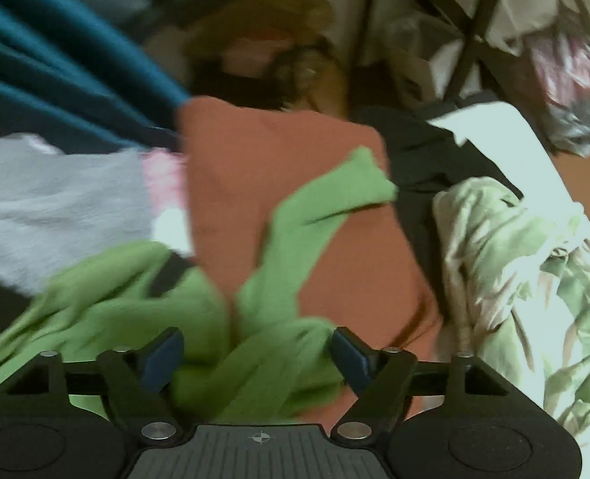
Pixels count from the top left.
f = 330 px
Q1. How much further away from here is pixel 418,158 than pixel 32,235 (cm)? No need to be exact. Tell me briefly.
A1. Roughly 10 centimeters.

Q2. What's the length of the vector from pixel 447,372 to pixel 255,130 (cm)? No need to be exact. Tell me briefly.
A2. About 21 centimeters apart.

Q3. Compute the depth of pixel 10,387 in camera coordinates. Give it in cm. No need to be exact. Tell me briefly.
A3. 5 centimeters or so.

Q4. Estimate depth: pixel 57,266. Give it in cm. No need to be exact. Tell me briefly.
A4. 20 centimeters or so.

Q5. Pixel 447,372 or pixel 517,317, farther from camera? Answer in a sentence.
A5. It would be pixel 517,317.

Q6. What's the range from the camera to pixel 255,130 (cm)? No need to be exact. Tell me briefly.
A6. Somewhere near 24 centimeters.

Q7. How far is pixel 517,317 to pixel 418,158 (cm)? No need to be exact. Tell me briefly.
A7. Estimated: 18 centimeters.

